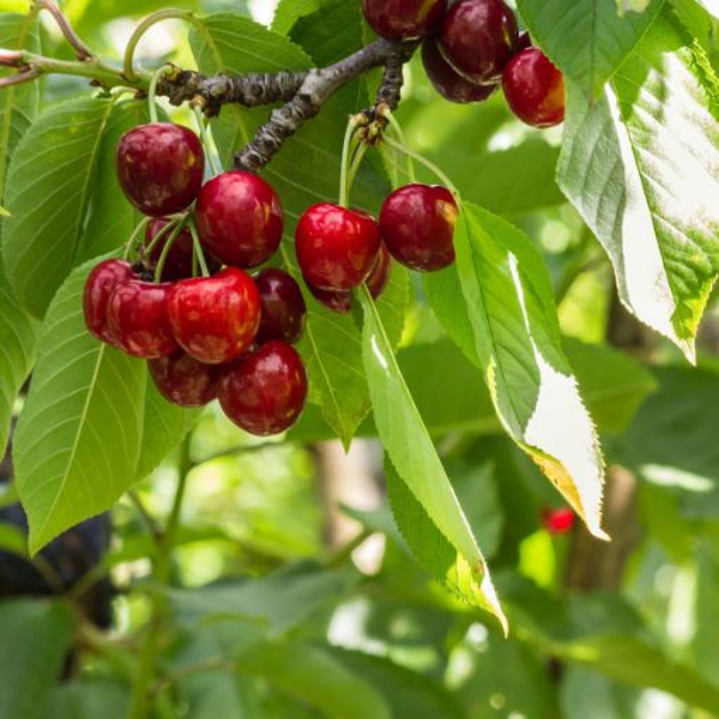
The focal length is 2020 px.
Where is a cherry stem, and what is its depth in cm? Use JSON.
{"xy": [346, 164], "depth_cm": 51.9}
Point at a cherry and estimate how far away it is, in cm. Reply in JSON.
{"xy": [240, 219], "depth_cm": 50.5}
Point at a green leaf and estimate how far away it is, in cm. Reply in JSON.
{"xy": [422, 467], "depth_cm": 47.5}
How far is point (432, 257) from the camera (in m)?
0.52
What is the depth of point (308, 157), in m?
0.56
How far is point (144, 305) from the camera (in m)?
0.52
